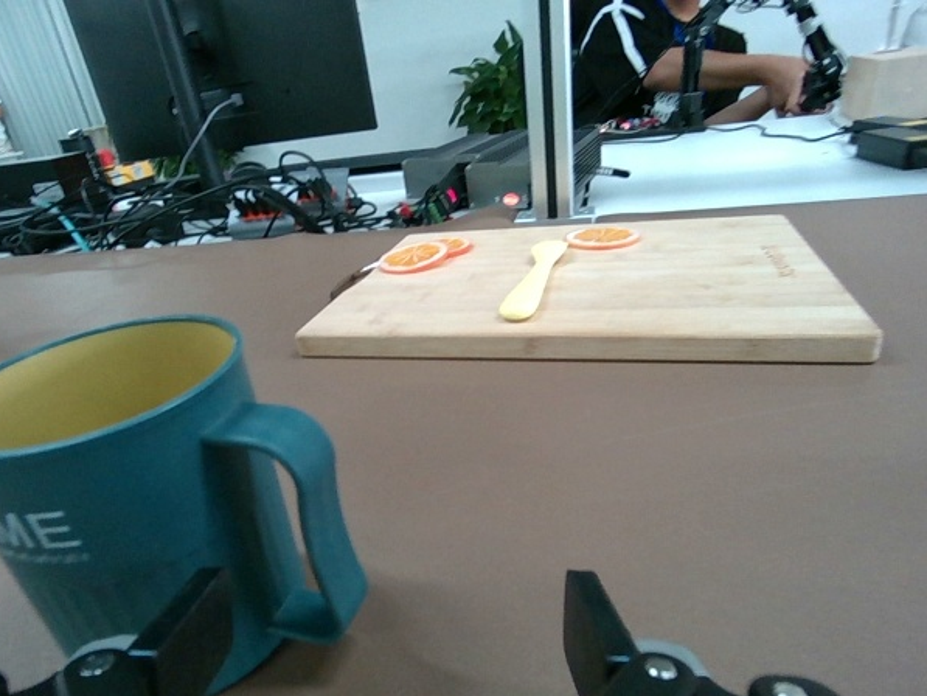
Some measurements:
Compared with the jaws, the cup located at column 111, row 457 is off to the left.
